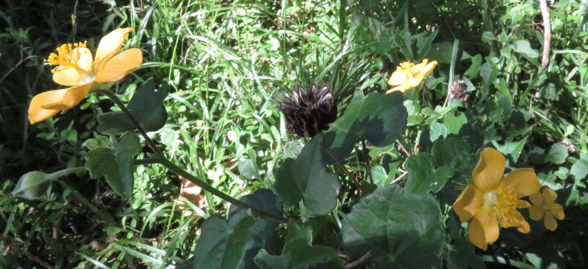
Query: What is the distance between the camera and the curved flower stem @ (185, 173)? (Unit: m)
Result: 0.24
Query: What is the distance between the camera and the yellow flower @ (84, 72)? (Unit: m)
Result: 0.27
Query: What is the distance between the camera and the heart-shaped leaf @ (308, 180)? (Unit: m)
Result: 0.26
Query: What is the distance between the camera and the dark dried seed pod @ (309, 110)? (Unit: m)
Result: 0.28
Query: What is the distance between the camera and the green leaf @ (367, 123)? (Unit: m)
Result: 0.28
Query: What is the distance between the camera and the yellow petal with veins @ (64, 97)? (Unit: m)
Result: 0.23
